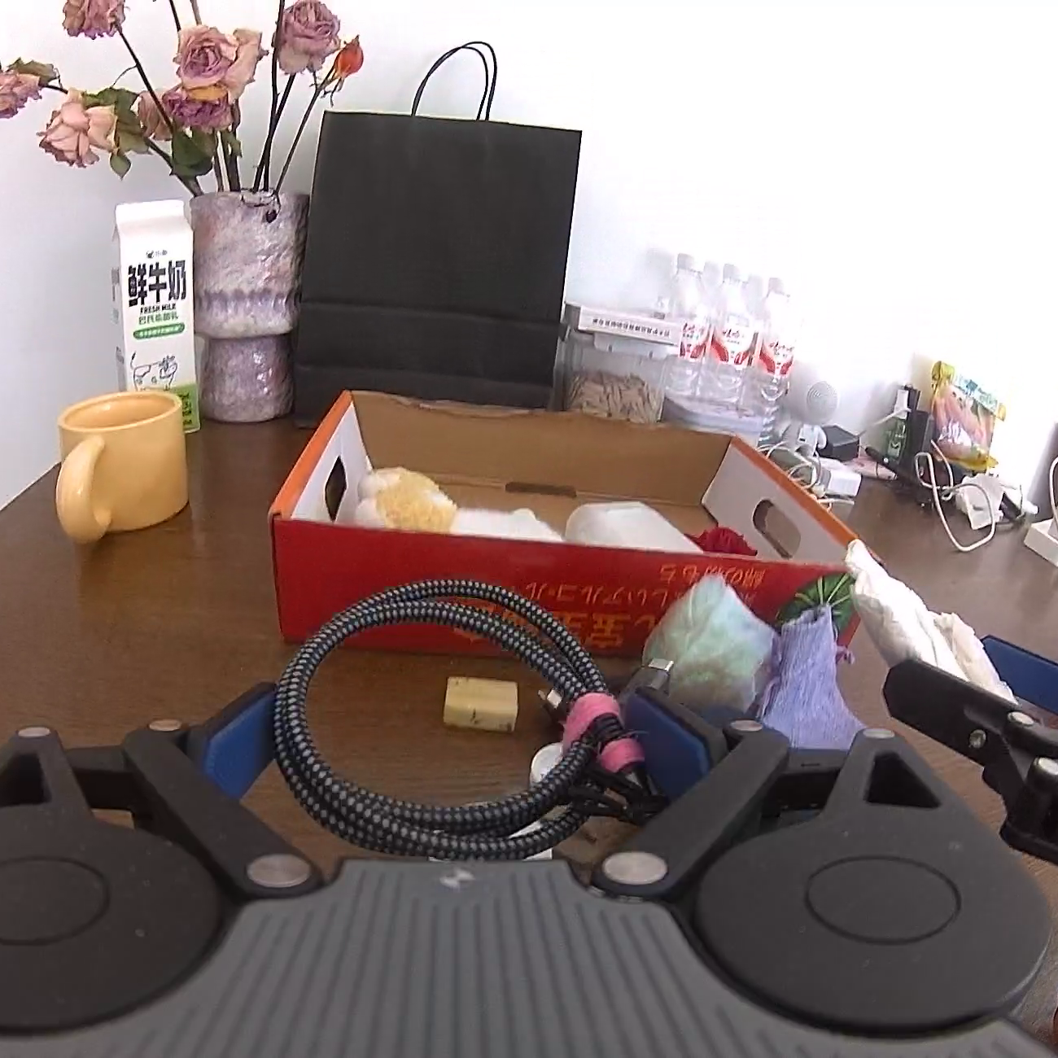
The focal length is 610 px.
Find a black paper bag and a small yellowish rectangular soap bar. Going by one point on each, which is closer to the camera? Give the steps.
Black paper bag: pixel (439, 261), depth: about 53.0 cm
Small yellowish rectangular soap bar: pixel (481, 701), depth: about 25.5 cm
Depths: 25.5 < 53.0
Answer: small yellowish rectangular soap bar
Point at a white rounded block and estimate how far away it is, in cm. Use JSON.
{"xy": [626, 526], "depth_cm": 35.3}
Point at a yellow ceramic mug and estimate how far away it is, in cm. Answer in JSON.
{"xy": [125, 465], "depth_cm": 35.2}
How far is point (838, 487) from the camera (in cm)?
59.0
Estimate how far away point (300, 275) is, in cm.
55.1
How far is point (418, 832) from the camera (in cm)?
10.8
